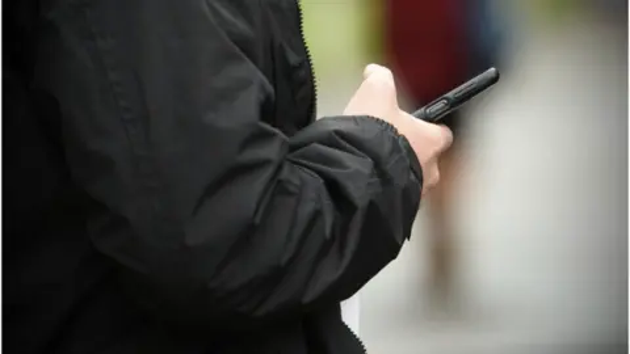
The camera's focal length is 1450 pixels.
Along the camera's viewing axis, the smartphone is 135.3 cm out.
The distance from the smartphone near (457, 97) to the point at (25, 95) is 44.2 cm.
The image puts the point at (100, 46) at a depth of 103.4 cm.
